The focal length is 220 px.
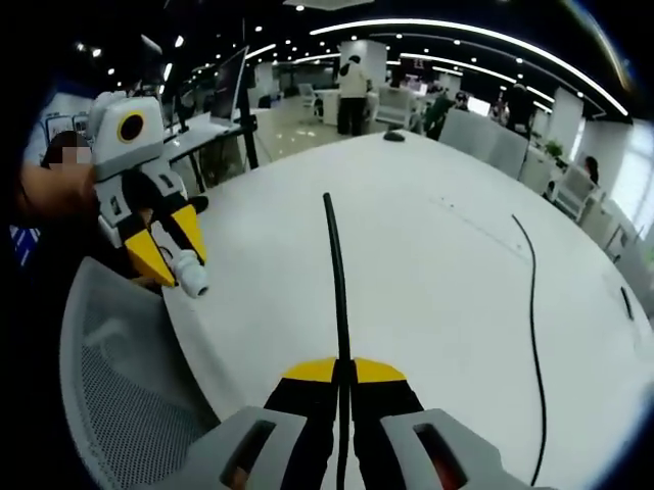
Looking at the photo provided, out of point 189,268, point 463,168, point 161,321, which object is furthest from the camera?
point 463,168

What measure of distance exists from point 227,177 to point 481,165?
7.115ft

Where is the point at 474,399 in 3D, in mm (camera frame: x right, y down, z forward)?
(172, 182, 181)

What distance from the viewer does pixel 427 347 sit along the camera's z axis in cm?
24.0

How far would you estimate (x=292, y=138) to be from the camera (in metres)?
3.036

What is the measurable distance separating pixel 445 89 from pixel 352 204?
572.8cm

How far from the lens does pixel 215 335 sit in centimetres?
24.4

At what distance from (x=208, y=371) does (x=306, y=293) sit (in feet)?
0.571

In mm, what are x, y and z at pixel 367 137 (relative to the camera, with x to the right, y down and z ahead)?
(134, -507, 840)

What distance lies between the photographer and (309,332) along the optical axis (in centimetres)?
25.7

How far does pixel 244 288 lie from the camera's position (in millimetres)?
301

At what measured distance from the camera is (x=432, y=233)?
15.54 inches

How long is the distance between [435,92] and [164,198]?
5978 millimetres

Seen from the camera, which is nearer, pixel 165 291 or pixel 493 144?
pixel 165 291

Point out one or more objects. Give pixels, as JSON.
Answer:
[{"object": "mesh chair", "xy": [113, 399]}, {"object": "cable", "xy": [338, 276]}]

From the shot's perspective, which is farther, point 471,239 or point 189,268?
point 471,239

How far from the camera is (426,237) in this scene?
0.386 meters

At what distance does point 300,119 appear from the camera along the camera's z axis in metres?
3.910
